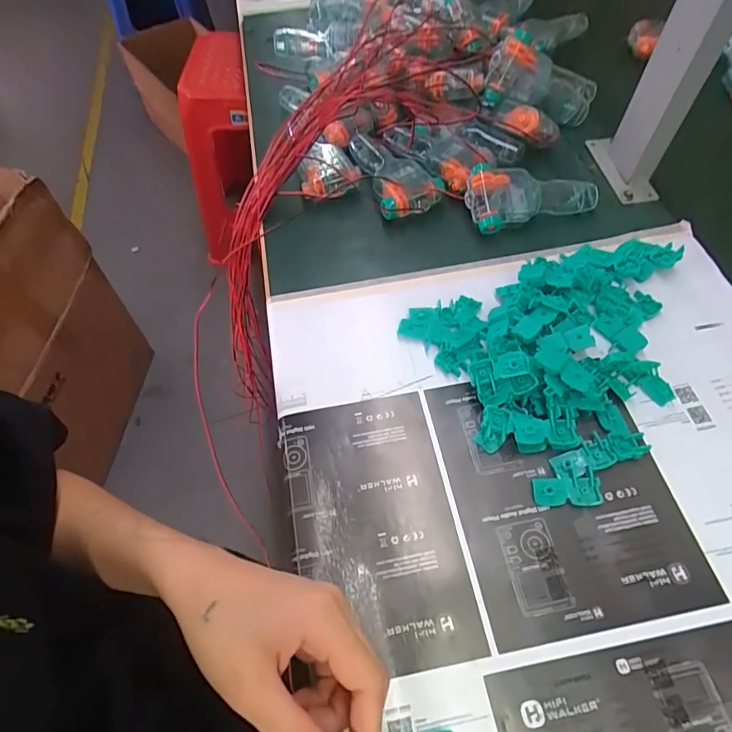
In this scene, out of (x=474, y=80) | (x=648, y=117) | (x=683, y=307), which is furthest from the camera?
(x=474, y=80)

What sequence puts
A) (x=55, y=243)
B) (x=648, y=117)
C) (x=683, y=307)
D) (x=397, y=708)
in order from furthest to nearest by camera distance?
1. (x=55, y=243)
2. (x=648, y=117)
3. (x=683, y=307)
4. (x=397, y=708)

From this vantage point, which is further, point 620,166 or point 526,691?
point 620,166

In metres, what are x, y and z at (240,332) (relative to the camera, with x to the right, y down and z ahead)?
(-0.168, -0.045, 0.640)

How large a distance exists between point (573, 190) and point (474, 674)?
16.59 inches

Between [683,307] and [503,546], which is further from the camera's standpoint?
[683,307]

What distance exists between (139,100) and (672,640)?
198.5cm

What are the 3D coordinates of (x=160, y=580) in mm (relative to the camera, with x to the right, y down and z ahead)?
(-111, 116, 258)

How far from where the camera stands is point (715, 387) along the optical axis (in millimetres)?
368

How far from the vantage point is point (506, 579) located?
30.4 cm

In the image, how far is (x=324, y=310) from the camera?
0.444 meters

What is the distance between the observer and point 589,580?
0.302 m

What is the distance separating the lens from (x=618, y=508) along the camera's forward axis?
1.062 ft

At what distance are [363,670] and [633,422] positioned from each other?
25.7cm

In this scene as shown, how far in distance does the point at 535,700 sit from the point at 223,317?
3.849ft

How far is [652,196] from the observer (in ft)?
1.564

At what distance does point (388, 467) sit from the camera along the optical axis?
1.133 ft

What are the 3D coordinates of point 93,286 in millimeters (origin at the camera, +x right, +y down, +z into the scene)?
(-550, -160, 967)

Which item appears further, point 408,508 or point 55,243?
point 55,243

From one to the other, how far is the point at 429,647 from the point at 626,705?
0.111 metres

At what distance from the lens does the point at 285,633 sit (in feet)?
0.749

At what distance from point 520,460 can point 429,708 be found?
164 mm

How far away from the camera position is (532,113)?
474 mm
